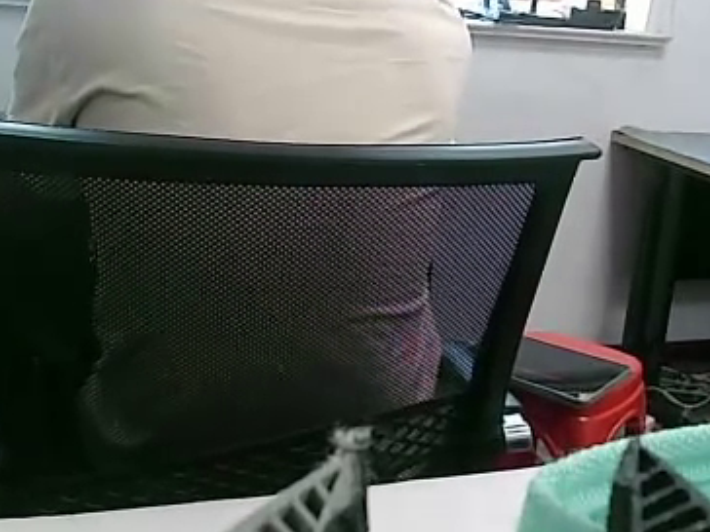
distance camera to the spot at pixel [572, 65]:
2.10m
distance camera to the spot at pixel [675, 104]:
2.17m
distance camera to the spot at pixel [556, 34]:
2.07m
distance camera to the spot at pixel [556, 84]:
2.10m
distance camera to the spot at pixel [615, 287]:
2.22m
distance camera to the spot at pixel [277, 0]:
0.70m
